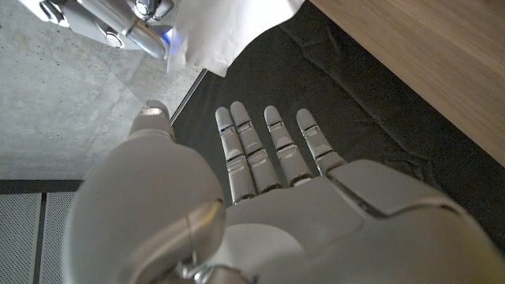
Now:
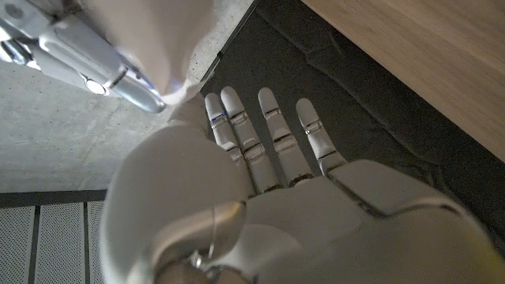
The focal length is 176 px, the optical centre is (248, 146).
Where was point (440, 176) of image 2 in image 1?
[430, 171]
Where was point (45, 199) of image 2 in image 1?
[51, 187]
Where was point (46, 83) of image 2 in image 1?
[50, 73]
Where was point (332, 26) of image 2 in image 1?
[329, 19]
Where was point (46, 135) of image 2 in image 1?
[51, 124]
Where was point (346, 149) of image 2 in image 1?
[338, 143]
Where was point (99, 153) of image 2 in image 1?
[101, 144]
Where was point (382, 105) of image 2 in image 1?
[375, 99]
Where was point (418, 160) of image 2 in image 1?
[408, 155]
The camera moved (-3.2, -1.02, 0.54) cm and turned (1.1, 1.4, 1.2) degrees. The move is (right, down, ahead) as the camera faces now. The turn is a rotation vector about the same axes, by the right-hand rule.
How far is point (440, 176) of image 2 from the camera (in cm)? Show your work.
In image 1: (430, 171)
Lens distortion: small
Without the rotation = (430, 171) rotated by (-1.1, -1.4, -1.2) degrees = (422, 170)
Shift in x = 422 - 440 = -18 px
Pixels from centre = 422 - 248 = 174 px
Depth = (focal length * move right - pixels from centre * move ahead) / shift = (176 * (-3.2) - 174 * 0.54) / (-18) = (-563.2 - 93.96) / (-18) = -657.16 / (-18) = 36.5 cm
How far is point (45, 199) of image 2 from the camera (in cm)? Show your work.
In image 1: (51, 187)
Lens distortion: small
Without the rotation = (51, 187) rotated by (-1.1, -1.4, -1.2) degrees = (41, 196)
Shift in x = 41 - 45 = -4 px, too small to triangulate
Estimated depth ~ 100.1 cm
